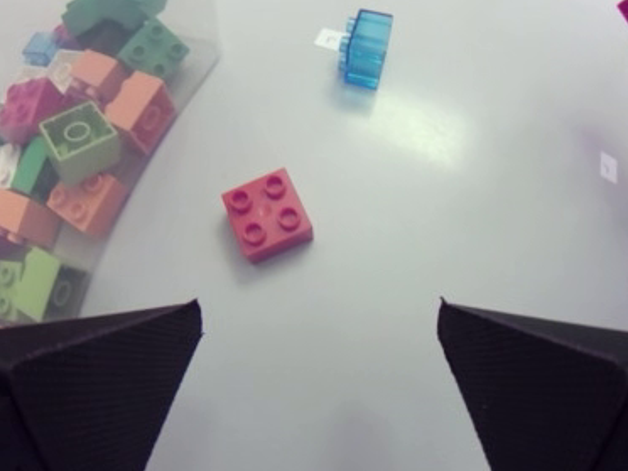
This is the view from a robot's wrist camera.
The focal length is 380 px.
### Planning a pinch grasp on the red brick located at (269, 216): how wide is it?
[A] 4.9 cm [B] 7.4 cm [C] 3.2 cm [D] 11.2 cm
C

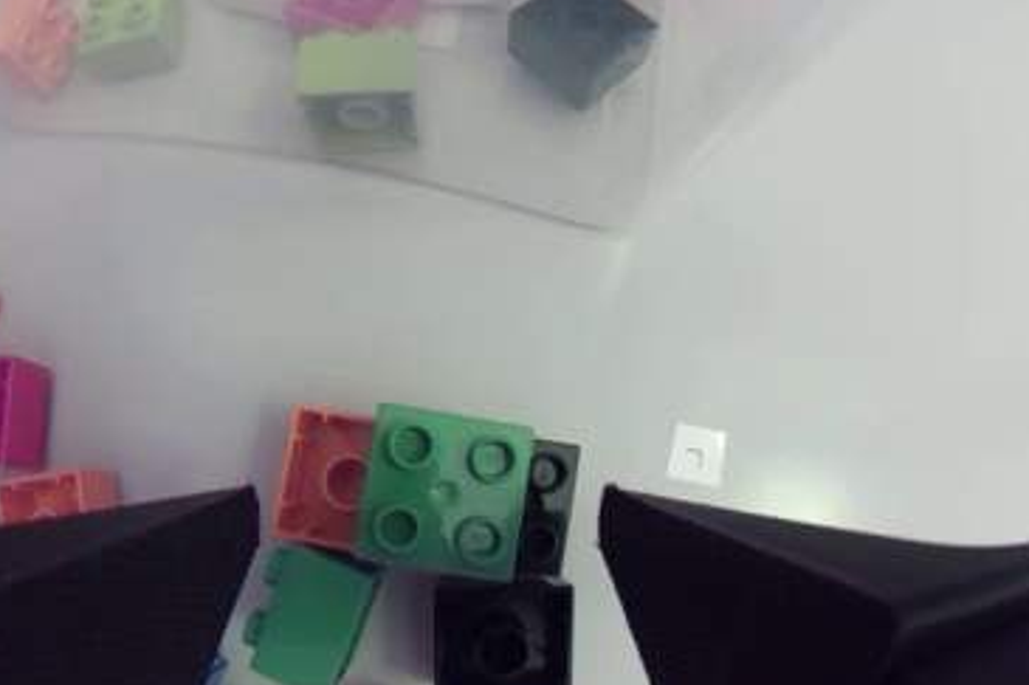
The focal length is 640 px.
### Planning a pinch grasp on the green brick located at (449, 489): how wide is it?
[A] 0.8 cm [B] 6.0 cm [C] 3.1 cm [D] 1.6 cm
C

